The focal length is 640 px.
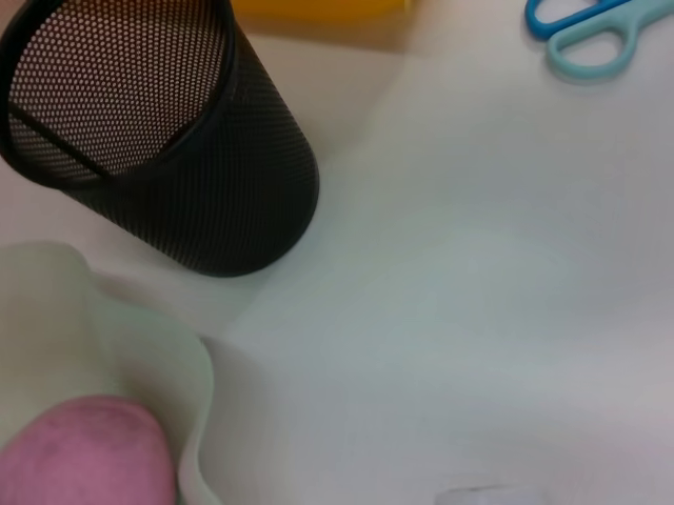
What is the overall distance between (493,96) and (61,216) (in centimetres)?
20.3

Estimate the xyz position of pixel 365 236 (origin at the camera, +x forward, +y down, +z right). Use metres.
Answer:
(0.265, -0.008, 0.015)

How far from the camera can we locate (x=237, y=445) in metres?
0.252

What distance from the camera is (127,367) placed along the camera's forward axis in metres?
0.241

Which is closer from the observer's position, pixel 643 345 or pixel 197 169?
pixel 197 169

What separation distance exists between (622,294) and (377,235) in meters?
0.094

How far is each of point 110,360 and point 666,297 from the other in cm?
20.5

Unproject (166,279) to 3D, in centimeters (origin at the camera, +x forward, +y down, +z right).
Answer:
(28.1, 1.1, -7.1)

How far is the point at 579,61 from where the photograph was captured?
26.5 centimetres

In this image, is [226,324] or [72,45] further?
[226,324]

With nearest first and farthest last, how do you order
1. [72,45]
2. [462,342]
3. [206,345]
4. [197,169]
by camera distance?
[197,169] < [72,45] < [462,342] < [206,345]

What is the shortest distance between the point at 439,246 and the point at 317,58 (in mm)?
108

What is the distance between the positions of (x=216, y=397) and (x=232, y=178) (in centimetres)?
10.0

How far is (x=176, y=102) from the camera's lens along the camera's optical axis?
0.869ft

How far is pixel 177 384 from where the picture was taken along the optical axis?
0.749 feet

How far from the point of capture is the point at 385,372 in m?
0.247

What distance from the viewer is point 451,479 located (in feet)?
0.756

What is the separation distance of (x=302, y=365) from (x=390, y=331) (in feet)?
0.122

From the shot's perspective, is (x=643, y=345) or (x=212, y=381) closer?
(x=212, y=381)

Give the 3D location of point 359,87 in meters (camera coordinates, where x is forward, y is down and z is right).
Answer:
(0.287, -0.075, 0.014)

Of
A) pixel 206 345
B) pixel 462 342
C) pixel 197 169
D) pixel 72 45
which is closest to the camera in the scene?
pixel 197 169

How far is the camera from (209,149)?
7.31 inches

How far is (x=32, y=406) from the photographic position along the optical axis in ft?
0.895
